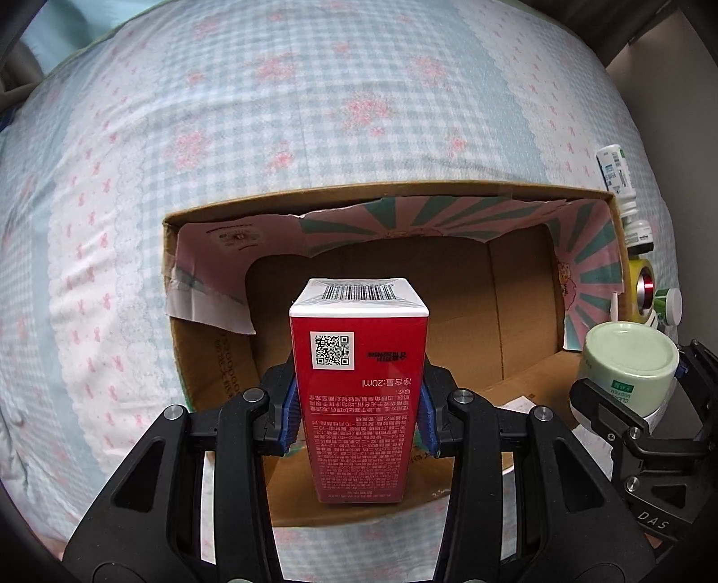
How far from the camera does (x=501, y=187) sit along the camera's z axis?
5.12 inches

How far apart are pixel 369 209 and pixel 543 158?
258 mm

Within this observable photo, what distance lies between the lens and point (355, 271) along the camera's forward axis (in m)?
0.206

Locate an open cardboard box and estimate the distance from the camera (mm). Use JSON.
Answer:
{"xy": [516, 313], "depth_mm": 228}

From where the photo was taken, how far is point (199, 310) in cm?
11.9

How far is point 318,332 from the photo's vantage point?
0.071 m

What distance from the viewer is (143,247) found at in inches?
7.36

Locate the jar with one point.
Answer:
(628, 363)

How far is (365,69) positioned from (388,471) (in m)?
0.316

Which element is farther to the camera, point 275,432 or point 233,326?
point 233,326

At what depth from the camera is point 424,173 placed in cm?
22.4

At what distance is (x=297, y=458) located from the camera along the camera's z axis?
16.3cm

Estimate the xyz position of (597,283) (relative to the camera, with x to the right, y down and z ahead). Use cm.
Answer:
(21.3, 0.7, 18.0)

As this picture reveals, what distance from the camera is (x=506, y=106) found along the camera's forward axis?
244 millimetres

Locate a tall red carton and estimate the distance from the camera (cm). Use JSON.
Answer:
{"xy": [359, 381], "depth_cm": 7.5}

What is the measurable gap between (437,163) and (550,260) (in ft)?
0.506

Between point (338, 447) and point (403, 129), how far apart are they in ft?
0.798

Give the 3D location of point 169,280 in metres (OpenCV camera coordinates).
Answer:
(-0.084, 0.002, 0.102)

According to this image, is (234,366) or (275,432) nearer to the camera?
(275,432)
